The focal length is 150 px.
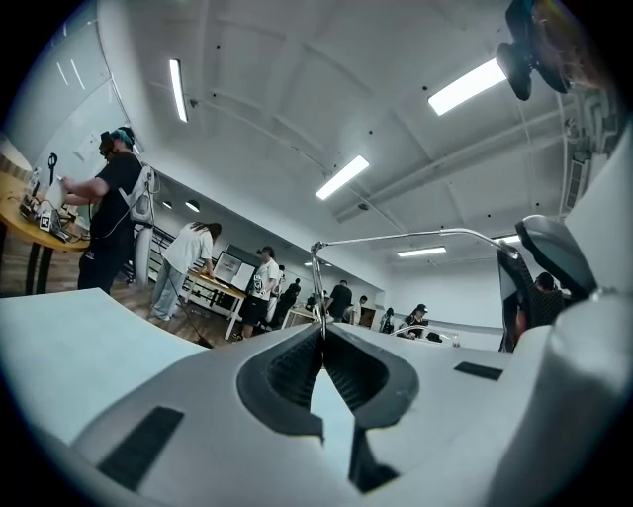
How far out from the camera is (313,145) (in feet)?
8.230

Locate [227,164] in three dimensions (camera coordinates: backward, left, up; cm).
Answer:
(-286.3, 210.0, 198.0)

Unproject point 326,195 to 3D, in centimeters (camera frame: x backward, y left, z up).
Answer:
(-245.3, -13.3, 93.6)

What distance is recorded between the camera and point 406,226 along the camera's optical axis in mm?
3317

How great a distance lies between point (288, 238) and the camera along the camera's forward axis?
11.097ft

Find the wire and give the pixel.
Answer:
(318,287)

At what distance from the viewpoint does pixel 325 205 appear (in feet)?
12.882

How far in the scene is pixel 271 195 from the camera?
10.829 ft

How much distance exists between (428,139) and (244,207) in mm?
3568

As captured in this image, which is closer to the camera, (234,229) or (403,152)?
(403,152)

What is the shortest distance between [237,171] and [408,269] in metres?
5.487

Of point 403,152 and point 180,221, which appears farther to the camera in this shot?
point 180,221

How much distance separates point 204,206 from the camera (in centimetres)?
430.7

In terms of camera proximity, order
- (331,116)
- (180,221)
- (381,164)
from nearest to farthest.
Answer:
(331,116) → (381,164) → (180,221)

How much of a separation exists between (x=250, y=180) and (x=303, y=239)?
6.082 feet

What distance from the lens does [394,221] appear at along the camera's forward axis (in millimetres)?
3330

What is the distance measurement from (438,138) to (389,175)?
1082 millimetres

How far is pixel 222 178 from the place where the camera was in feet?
9.163
